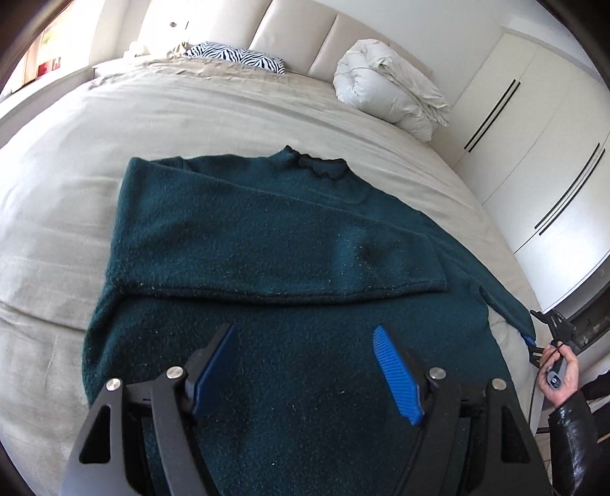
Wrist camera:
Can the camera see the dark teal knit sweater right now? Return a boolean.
true
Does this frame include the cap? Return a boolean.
false
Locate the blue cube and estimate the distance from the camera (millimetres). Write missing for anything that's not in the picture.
missing
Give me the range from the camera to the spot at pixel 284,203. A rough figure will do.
about 253 mm
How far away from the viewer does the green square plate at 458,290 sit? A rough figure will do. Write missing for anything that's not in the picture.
missing
